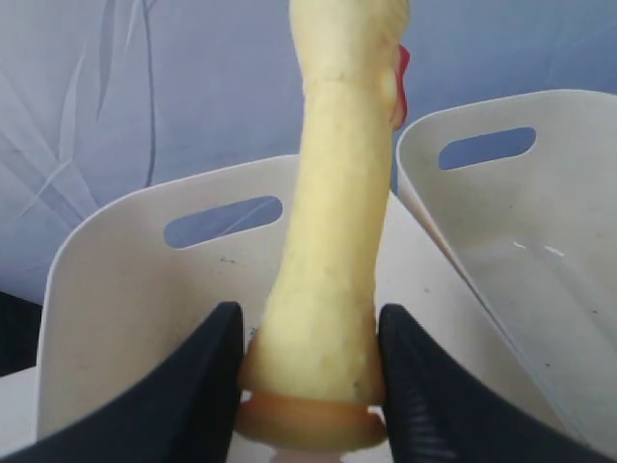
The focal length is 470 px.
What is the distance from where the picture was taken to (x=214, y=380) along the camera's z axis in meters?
0.09

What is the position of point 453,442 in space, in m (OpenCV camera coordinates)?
(0.020, 0.031, 0.064)

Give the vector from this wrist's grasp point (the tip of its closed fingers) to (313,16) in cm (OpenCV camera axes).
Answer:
(0.0, -8.5, 1.2)

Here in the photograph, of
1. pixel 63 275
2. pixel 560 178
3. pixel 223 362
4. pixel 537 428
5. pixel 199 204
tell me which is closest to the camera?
pixel 537 428

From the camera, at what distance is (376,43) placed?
13.0 centimetres

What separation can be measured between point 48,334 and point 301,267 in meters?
0.15

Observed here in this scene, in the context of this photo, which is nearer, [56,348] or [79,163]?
[56,348]

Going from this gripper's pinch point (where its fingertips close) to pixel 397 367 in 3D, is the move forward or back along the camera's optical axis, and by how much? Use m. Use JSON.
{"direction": "back", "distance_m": 0.024}

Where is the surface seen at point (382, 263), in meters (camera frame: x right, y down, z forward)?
(0.044, 0.032, 0.281)

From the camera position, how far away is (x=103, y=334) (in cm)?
24.4

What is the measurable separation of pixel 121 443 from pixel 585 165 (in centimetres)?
38.9

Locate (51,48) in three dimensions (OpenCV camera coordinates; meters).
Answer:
(-0.184, -0.116, 0.345)

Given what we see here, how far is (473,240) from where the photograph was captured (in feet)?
1.32

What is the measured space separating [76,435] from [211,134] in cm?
38.7

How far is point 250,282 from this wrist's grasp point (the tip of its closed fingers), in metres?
0.22

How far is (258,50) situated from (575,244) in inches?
11.96

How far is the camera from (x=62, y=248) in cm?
23.6

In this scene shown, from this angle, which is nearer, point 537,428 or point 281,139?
point 537,428

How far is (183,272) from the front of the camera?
30.9 cm

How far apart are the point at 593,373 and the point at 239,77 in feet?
1.14

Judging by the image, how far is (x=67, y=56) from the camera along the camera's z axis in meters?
0.35

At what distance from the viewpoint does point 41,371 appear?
18.8 centimetres

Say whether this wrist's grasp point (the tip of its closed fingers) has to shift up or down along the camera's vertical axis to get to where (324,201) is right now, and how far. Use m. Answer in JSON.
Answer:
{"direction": "up", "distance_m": 0.034}

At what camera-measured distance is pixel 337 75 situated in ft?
0.41

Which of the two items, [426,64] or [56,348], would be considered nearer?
[56,348]

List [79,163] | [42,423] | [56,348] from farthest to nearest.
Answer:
[79,163] > [56,348] > [42,423]

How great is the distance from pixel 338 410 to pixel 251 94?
0.36m
